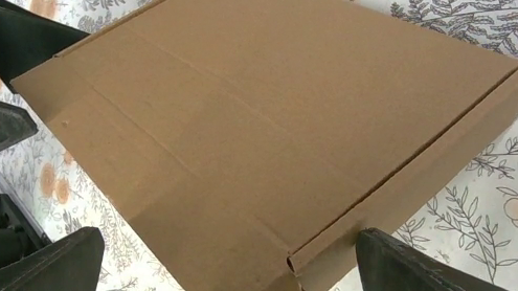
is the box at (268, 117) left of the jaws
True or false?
false
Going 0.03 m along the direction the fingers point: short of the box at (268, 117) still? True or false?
true
